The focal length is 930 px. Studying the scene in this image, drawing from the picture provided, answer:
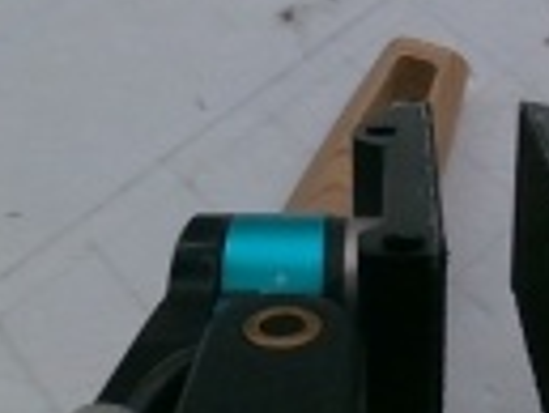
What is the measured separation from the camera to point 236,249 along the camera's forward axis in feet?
0.27

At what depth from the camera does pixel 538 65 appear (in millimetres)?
172

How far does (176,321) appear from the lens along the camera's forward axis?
0.258 ft

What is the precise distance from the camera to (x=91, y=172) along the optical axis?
17.3 centimetres

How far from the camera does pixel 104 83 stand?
18.4 cm

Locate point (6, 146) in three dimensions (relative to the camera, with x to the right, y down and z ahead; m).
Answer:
(-0.049, -0.012, 0.179)

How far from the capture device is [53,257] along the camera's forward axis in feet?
0.54

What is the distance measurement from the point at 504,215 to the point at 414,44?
35mm

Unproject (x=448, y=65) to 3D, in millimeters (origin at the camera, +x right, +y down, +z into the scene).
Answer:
(31, -25, 161)

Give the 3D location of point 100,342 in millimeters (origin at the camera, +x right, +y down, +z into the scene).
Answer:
(-27, 21, 154)

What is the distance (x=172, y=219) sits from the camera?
16.5cm

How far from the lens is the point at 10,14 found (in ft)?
0.65

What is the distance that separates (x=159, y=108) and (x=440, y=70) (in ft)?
0.18

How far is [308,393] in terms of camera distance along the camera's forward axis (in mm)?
61
